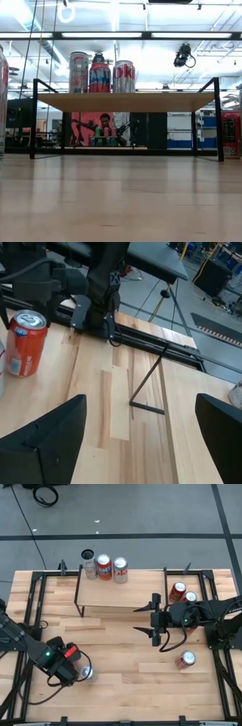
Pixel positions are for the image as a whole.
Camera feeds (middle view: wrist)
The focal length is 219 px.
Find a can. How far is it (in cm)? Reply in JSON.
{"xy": [25, 343], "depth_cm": 37.3}
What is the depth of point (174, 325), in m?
2.840
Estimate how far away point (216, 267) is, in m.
3.957
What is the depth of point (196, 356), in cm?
72.9
